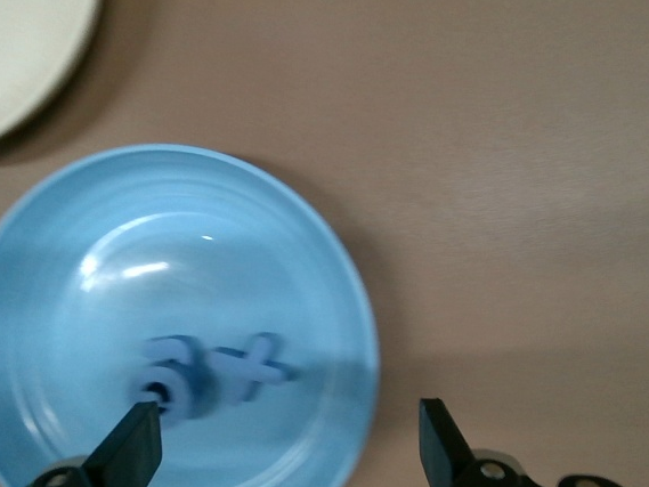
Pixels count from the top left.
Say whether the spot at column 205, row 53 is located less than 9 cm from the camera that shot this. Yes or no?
No
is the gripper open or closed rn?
Open, fingers apart
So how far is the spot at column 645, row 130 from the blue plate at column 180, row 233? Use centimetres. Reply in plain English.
Around 22.7 cm, point to point.
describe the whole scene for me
A round blue dish sits on a plain brownish surface, with a couple of small blue character-like shapes in it, one resembling an x. Part of a pale round item shows in the top left corner. Two black gripper fingers come in from the bottom edge, and the right side of the surface is empty.
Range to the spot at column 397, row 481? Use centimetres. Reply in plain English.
Maybe 22.0 cm.
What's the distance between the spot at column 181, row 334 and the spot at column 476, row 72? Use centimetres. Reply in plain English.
The distance is about 19.4 cm.
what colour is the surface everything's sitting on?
Brown, kind of tan
